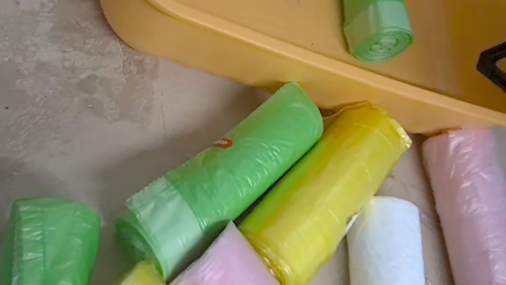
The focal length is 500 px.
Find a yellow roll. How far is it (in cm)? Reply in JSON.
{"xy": [326, 191], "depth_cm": 29.0}
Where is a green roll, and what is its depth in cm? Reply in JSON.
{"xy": [218, 174], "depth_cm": 26.9}
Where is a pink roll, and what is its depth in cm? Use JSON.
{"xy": [477, 228], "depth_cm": 35.2}
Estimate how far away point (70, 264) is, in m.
0.215
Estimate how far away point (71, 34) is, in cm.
30.5
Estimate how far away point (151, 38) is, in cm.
29.4
